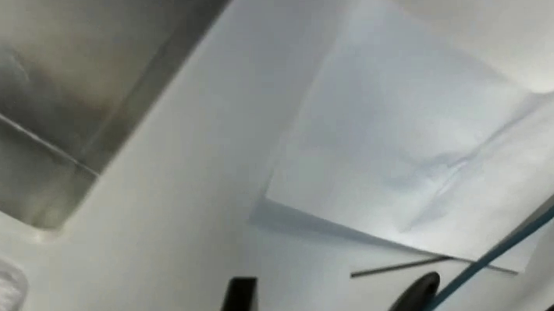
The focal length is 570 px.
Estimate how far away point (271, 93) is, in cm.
43.0
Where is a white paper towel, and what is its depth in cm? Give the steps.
Position in the image: (432, 150)
Opposite edges: (399, 242), (483, 63)
Size in pixels = sqrt((483 - 399)^2 + (242 - 63)^2) = 198 px
Real size ≈ 16.5 cm
Depth = focal length * real size / size in pixels = 570 * 16.5 / 198 = 47.5 cm
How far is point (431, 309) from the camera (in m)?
0.570
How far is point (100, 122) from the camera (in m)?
0.583
